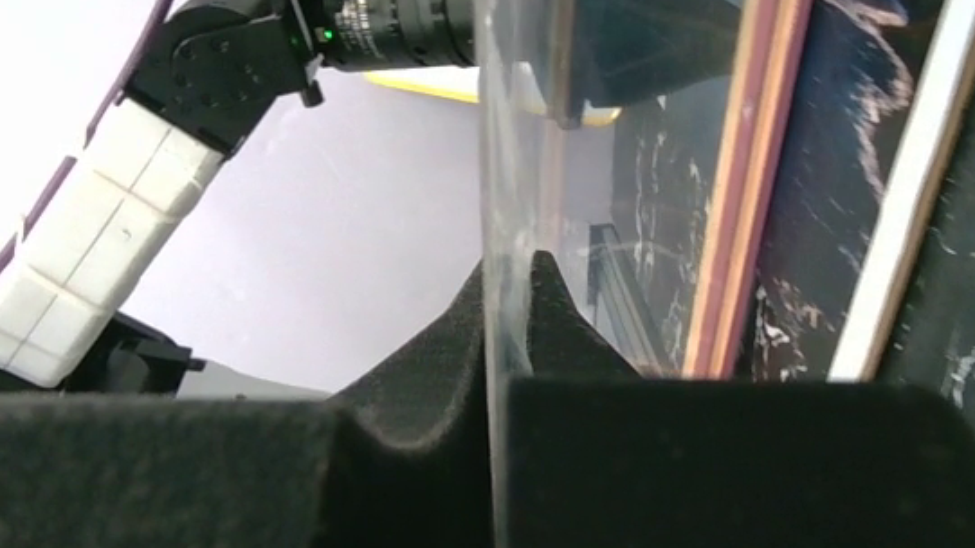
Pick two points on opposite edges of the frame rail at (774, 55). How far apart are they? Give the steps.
True size ≈ 2.6 cm
Opposite edges: (738, 48), (799, 61)
Size in the image = √((799 − 738)² + (61 − 48)²) = 62 px
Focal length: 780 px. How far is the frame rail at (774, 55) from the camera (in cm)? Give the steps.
Distance = focal length × true size ÷ size in the image = 780 × 2.6 ÷ 62 = 32.7 cm
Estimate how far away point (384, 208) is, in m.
0.792
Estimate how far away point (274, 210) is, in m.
0.779
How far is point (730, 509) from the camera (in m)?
0.031
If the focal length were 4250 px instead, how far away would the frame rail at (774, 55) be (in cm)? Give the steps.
Distance = focal length × true size ÷ size in the image = 4250 × 2.6 ÷ 62 = 178.2 cm
